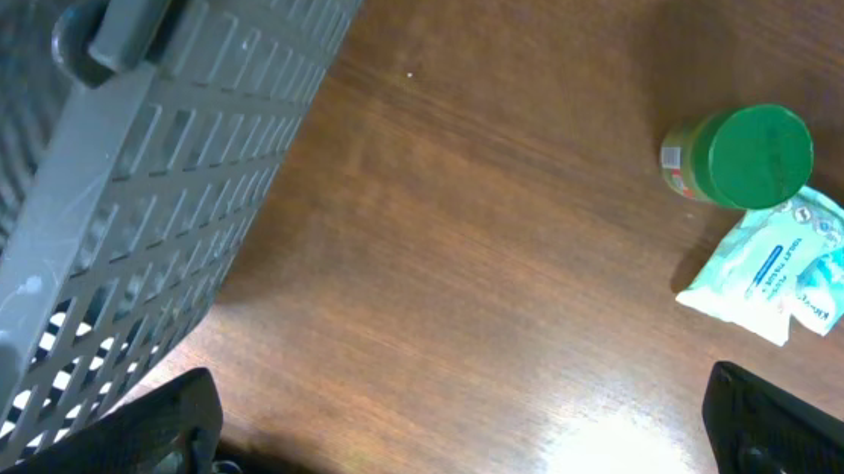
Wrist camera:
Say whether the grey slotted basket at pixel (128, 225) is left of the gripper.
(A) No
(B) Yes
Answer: (B) Yes
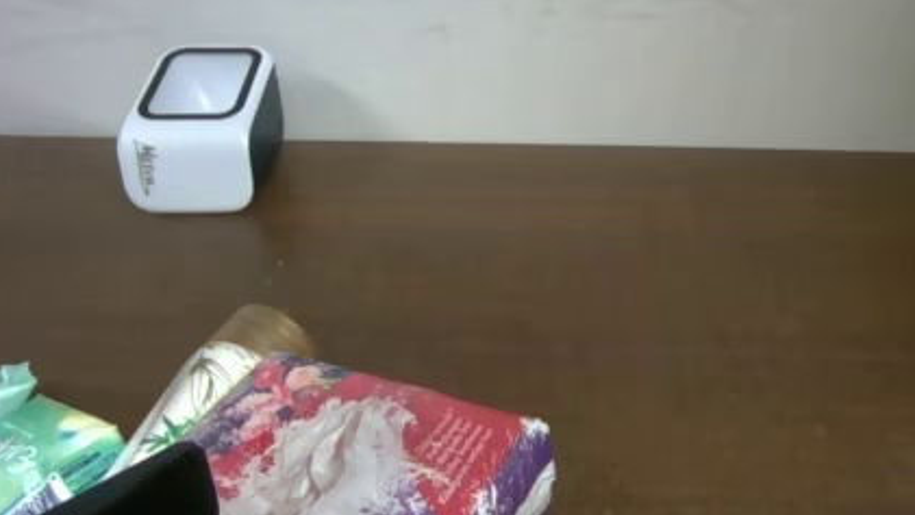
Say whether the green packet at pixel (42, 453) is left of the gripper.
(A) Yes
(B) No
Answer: (A) Yes
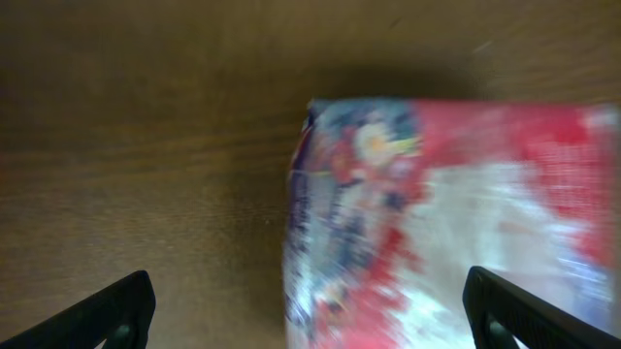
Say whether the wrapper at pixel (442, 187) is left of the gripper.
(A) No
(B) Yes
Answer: (A) No
